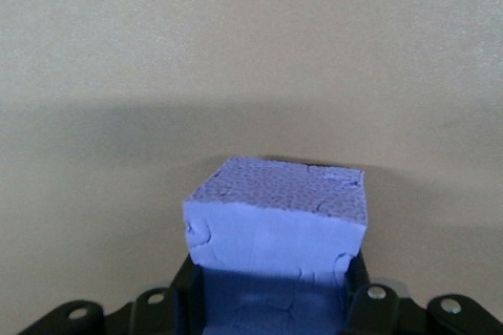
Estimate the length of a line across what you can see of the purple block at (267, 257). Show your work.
Actual size ≈ 5.3 cm
Edges: (192, 257), (352, 257)
Size in pixels = 352 − 192 = 160 px
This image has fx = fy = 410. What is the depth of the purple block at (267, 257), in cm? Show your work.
Distance = focal length × actual size ÷ size in pixels = 410 × 5.3 ÷ 160 = 13.6 cm
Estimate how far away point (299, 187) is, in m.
0.154
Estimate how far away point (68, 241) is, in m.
0.222
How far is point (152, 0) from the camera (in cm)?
20.6
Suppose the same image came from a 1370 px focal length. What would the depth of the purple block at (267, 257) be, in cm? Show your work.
Distance = focal length × actual size ÷ size in pixels = 1370 × 5.3 ÷ 160 = 45.4 cm
